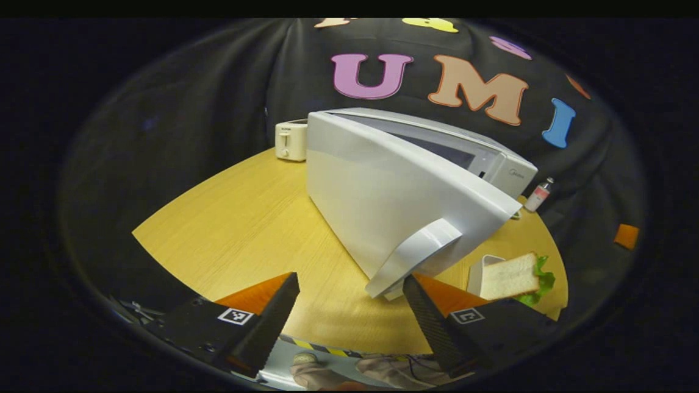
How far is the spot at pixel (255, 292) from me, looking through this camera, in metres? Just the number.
0.102
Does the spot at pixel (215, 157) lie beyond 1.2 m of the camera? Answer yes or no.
no
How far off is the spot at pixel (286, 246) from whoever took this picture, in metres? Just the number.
0.320
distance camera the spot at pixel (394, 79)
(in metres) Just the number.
0.562
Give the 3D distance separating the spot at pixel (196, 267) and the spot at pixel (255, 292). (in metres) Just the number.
0.254
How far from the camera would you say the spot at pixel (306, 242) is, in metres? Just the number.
0.333
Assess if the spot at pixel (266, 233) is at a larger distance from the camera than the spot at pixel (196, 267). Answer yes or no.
yes
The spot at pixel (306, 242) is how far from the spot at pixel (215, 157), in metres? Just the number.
0.588
